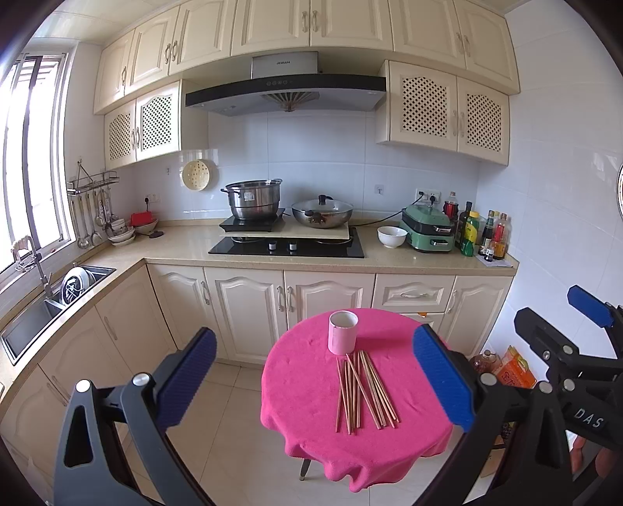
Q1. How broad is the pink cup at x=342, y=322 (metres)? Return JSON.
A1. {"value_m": 0.079}

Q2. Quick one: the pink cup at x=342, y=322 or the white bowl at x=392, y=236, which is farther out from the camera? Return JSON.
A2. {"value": "white bowl"}

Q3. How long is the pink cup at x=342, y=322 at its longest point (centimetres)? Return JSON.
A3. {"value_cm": 13.3}

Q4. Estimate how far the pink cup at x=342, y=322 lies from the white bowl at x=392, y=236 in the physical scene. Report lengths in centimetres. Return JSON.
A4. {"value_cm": 61.6}

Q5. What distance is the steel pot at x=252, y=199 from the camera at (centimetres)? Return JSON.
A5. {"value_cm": 112.2}

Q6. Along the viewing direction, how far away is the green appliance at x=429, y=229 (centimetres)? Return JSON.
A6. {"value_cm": 106.1}

